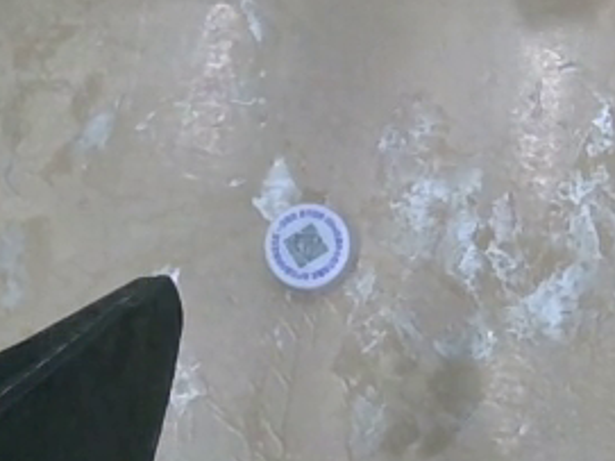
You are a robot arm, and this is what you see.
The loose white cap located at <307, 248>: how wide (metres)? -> 0.03
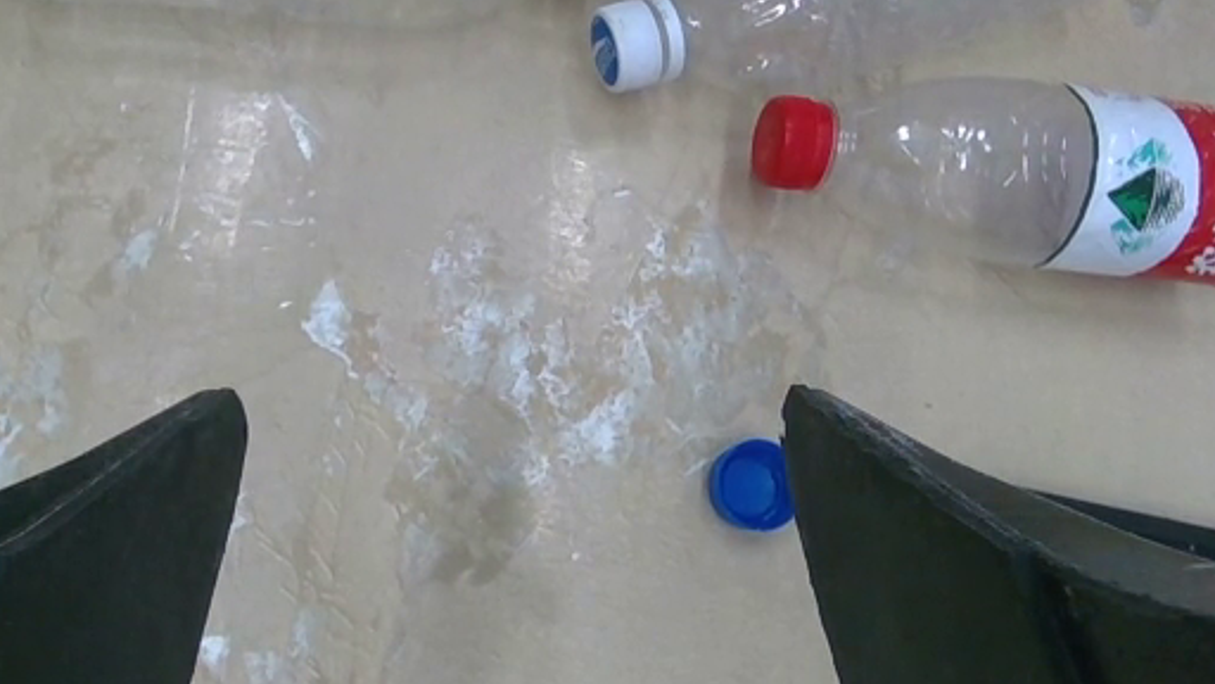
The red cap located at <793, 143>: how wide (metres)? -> 0.03
